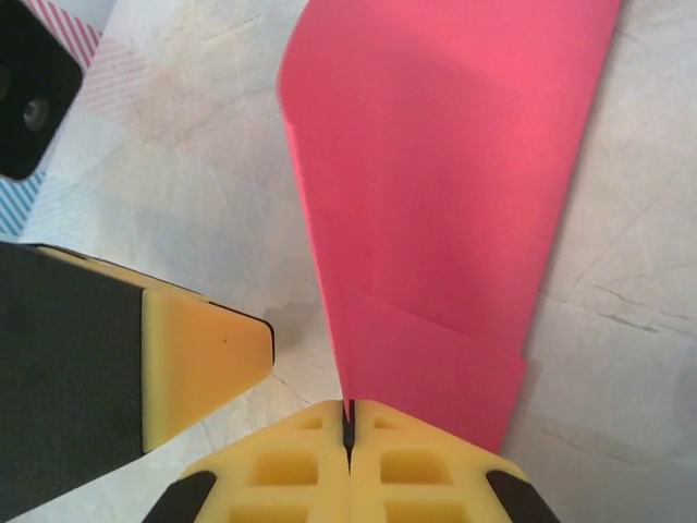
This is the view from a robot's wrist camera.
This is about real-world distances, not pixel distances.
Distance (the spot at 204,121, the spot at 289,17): 0.070 m
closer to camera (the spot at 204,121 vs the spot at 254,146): The spot at 254,146
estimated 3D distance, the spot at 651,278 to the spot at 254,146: 0.157 m
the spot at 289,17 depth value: 0.197 m
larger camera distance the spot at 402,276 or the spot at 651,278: The spot at 402,276
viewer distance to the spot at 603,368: 0.086 m
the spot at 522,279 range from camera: 0.100 m
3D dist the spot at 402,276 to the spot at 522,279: 0.031 m
